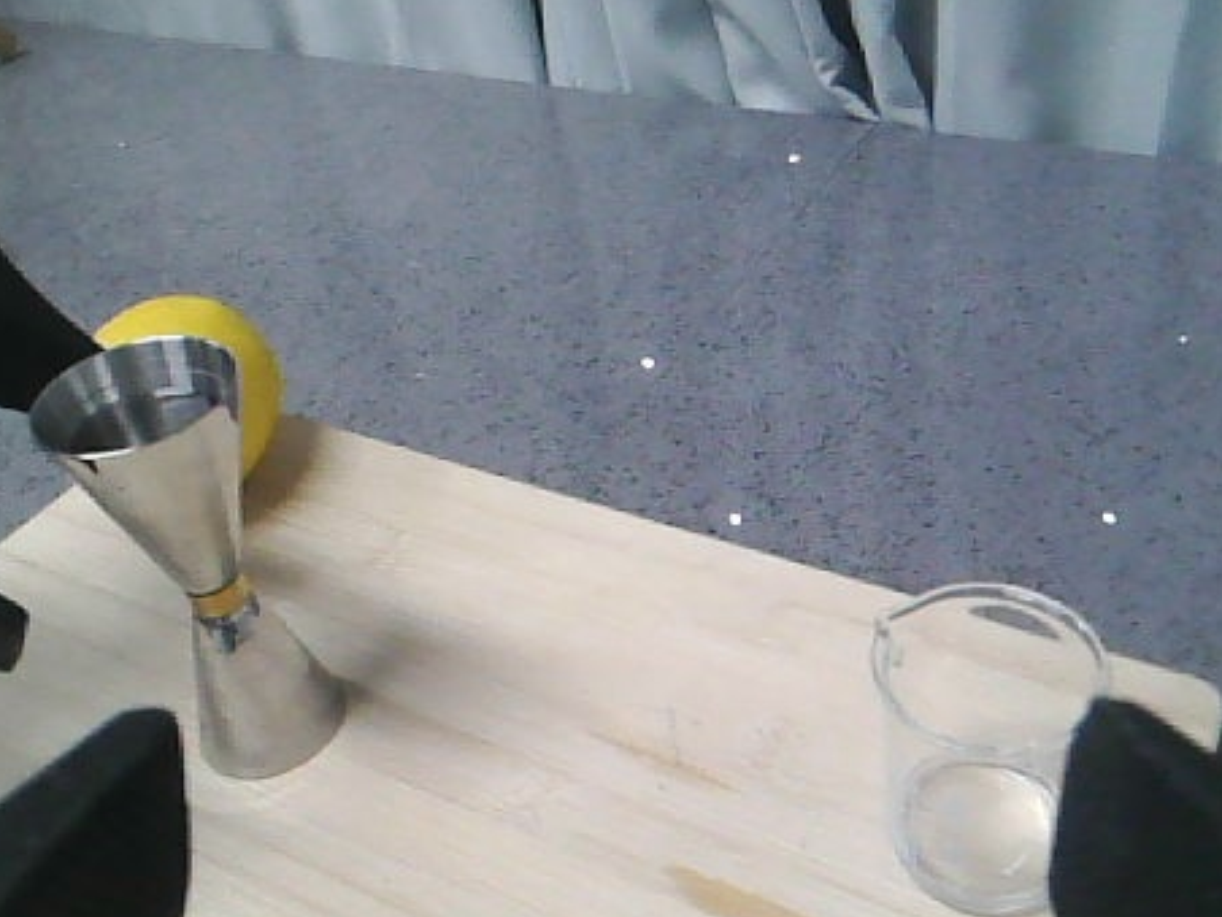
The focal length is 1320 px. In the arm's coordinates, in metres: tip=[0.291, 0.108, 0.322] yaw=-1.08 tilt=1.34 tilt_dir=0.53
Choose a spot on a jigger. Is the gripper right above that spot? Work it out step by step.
Jigger: pixel (136, 417)
Spot straight below the gripper: below the image
Offset right in the image ≈ -0.129 m
Offset up in the image ≈ 0.186 m
Image right, in the arm's axes = (cos(yaw), sin(yaw)) = (cos(-1.08), sin(-1.08)) = (0.471, -0.882)
Image up, in the arm's axes = (-sin(yaw), cos(yaw)) = (0.882, 0.471)
Move = offset right * image right + offset up * image up = -0.129 * (0.471, -0.882) + 0.186 * (0.882, 0.471) = (0.103, 0.201) m
Target = tip + move = (0.291, 0.108) + (0.103, 0.201) = (0.394, 0.309) m
Length of the move = sqrt(0.103^2 + 0.201^2) = 0.226 m
Lined up (within 0.02 m)? 0.226 >= 0.02, so no
